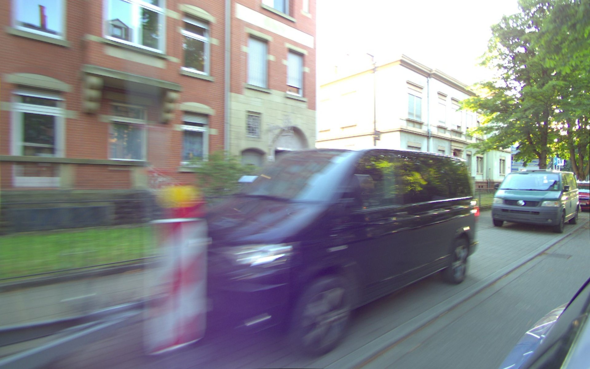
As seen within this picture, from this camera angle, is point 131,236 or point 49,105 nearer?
point 131,236

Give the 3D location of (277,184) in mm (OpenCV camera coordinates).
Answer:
(-150, 33, 3351)

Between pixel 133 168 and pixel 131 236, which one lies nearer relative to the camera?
pixel 131 236

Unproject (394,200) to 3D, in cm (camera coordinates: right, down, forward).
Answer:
(120, 22, 354)

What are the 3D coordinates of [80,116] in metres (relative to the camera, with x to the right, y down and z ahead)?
(-6.55, -1.92, 9.47)

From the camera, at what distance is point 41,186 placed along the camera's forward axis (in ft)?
25.6

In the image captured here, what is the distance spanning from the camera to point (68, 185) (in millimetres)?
9303

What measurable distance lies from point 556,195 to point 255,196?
10.4 metres

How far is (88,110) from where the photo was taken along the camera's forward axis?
9431 millimetres

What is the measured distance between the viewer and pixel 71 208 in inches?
320

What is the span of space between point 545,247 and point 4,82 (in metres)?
14.5

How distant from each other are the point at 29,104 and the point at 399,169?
42.3 ft

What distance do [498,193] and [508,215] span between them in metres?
0.81

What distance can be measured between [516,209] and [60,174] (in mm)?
13458

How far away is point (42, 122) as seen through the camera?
43.1 feet

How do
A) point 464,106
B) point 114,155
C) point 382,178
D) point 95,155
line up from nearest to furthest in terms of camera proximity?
point 382,178 → point 95,155 → point 114,155 → point 464,106

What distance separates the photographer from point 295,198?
2.91 m

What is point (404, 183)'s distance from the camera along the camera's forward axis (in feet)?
11.8

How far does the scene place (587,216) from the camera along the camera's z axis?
44.0ft

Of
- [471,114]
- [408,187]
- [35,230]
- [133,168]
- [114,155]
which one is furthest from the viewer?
[471,114]

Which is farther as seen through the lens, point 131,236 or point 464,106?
point 464,106

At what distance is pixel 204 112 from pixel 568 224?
13.9 metres

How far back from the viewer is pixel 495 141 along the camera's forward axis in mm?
16233
